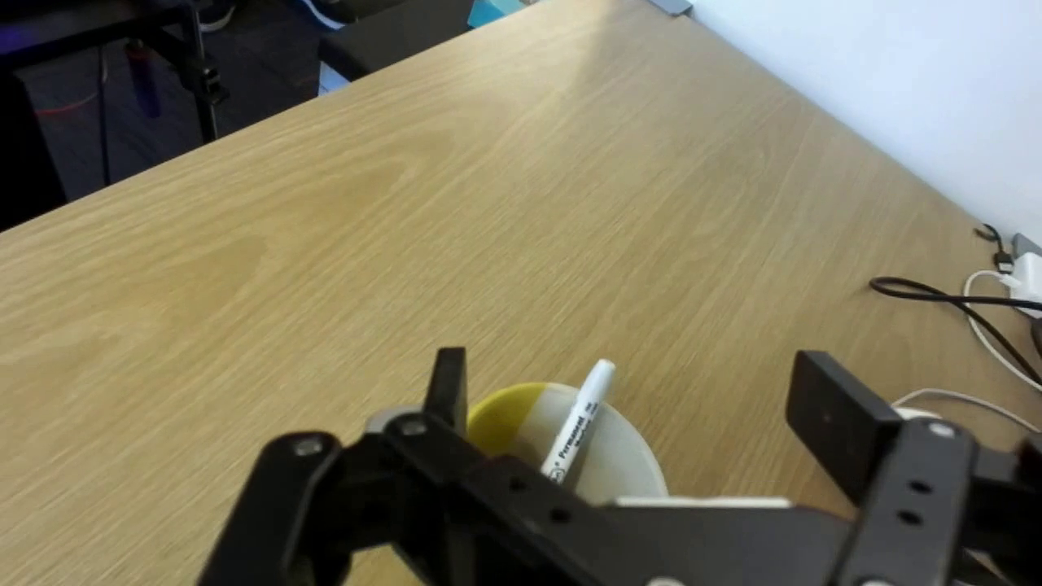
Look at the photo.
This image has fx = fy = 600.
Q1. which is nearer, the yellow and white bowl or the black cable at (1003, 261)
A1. The yellow and white bowl

